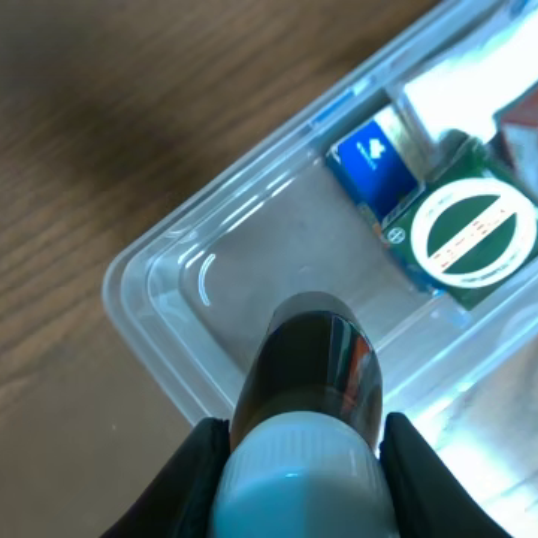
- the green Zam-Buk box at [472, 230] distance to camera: 23.2 cm
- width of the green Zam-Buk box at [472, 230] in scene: 6.5 cm
